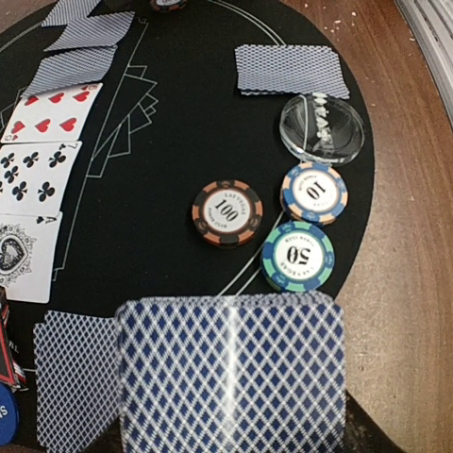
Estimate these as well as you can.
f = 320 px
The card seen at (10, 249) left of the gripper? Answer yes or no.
yes
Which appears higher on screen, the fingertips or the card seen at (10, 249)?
the card seen at (10, 249)
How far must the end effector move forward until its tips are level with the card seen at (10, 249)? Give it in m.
0.095
